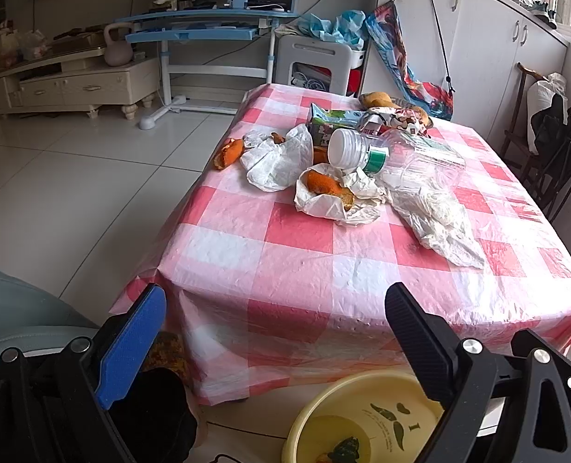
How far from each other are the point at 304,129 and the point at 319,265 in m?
0.189

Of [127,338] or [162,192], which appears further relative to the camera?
[162,192]

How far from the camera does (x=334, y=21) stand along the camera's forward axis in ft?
3.307

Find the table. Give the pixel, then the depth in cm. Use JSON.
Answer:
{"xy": [368, 277], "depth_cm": 21.4}

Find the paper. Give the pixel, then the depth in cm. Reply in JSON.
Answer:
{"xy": [336, 203], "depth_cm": 24.0}

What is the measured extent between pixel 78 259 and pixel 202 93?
1257 mm

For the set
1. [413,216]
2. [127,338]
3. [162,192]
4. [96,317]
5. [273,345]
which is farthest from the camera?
[162,192]

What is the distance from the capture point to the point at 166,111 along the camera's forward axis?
4.591 ft

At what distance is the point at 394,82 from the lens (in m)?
1.141

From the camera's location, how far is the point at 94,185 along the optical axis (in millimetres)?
907

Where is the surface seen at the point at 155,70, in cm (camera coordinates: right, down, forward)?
(-73.1, -89.3, 129.4)

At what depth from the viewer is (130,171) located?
99.0 centimetres

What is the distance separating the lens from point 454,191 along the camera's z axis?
0.330m

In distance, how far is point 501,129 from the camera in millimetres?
1179

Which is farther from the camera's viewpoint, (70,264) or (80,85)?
(80,85)

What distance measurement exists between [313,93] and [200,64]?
1.210 metres

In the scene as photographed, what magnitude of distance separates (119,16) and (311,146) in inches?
73.37

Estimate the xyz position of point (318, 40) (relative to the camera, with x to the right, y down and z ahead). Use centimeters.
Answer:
(15.2, -82.7, 103.5)

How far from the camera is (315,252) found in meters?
0.227
